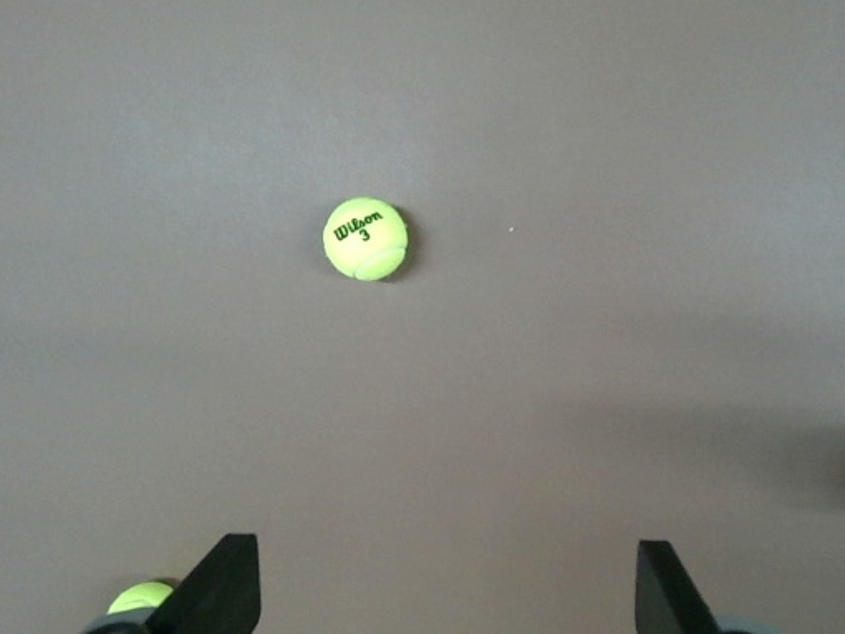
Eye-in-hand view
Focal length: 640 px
In the gripper frame, the vertical correction needed to align with the ball near (x=363, y=239) is 10.6 centimeters up.
Relative to my fingers, the ball near (x=363, y=239) is on my left.
The ball near (x=363, y=239) lies ahead of the gripper tips, along the gripper axis, by 36.0 centimeters.
